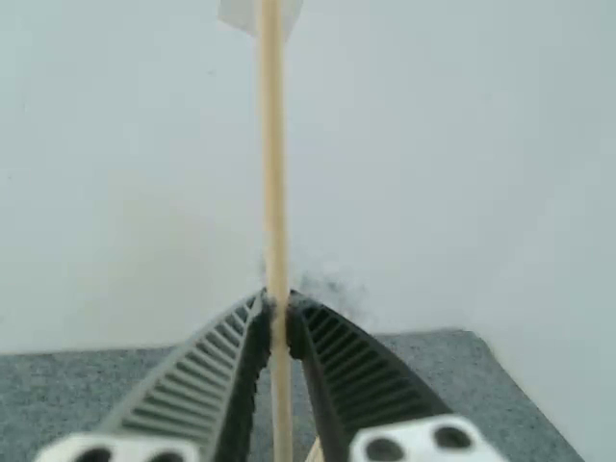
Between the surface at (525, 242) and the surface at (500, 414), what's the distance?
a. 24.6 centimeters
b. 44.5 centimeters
a
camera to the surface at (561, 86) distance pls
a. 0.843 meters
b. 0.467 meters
b
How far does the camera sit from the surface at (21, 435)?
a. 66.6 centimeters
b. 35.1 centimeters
b
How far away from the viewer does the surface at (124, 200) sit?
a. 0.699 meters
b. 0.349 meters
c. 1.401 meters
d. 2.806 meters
b
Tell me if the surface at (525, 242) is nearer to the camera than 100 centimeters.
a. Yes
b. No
a
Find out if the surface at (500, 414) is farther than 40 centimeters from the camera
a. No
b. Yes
b
